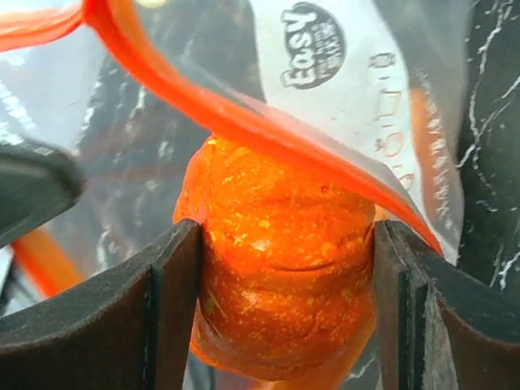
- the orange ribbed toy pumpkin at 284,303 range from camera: 134 millimeters
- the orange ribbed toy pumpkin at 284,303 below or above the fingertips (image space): below
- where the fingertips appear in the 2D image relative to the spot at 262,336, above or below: above
